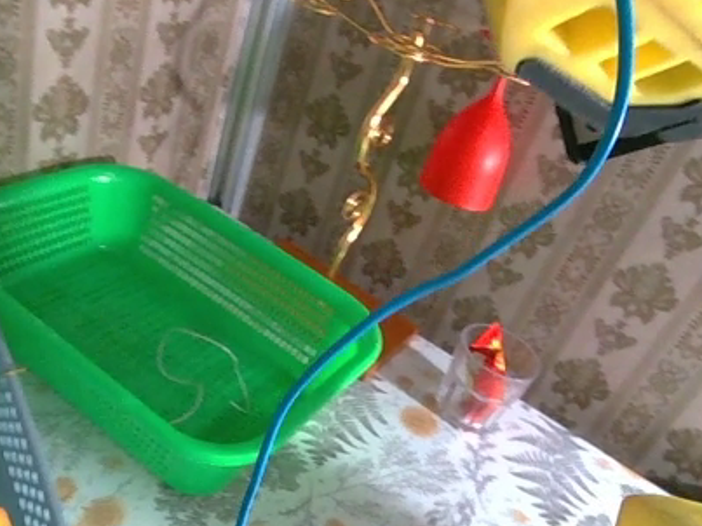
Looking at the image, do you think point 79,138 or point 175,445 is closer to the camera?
point 175,445

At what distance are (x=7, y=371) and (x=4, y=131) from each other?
0.880ft

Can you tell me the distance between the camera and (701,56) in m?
0.109

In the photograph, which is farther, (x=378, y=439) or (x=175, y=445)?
(x=378, y=439)

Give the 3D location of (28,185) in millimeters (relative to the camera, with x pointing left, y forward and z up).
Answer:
(317, 647, 76)

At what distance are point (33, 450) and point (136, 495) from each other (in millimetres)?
116

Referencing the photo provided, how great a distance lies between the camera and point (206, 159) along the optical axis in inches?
36.62

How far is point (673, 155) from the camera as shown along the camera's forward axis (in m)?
0.689

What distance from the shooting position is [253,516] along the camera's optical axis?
1.761 feet

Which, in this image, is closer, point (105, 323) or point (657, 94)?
point (657, 94)

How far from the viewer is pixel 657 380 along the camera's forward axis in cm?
76.7

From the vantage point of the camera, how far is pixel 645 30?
0.103 metres

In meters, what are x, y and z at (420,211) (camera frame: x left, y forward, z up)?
(-0.084, 0.849, 0.063)

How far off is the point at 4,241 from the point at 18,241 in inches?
0.66

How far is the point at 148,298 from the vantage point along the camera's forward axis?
2.325 feet

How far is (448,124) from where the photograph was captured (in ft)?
2.394

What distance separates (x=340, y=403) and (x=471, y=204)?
24.9 centimetres
